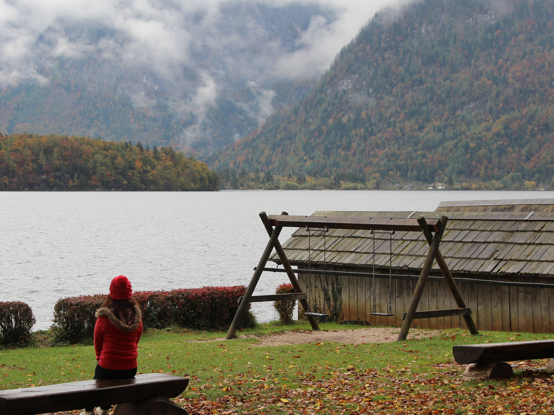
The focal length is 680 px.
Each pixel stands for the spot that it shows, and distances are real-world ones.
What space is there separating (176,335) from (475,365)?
9380 mm

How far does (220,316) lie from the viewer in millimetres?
18774

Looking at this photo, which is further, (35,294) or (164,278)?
(164,278)

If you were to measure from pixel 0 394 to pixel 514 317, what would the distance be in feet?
42.2

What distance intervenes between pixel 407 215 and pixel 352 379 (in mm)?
10919

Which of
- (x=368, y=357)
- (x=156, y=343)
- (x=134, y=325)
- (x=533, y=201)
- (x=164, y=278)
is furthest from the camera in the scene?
(x=164, y=278)

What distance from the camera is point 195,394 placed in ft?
29.9

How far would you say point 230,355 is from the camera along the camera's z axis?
13004mm

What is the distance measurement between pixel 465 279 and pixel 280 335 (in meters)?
4.72

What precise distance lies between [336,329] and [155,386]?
434 inches

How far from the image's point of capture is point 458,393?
8701 millimetres

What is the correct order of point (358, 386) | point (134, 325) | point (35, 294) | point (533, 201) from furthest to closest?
point (35, 294) > point (533, 201) > point (358, 386) > point (134, 325)

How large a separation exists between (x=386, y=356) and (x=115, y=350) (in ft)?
20.9

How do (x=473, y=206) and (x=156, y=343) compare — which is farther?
(x=473, y=206)

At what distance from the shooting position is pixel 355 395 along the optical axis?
902 cm

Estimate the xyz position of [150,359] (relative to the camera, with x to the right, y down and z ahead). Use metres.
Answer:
(-2.41, 2.90, 12.79)

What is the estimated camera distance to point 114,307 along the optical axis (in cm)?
744

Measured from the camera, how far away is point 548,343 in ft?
30.6

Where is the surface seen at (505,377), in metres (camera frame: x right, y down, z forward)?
(3.11, 2.33, 9.43)

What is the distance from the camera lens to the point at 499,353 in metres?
9.11

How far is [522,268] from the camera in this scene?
1578cm

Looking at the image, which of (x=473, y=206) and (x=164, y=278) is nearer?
(x=473, y=206)

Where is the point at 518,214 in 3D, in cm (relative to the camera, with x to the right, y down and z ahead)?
(604, 18, 1726)
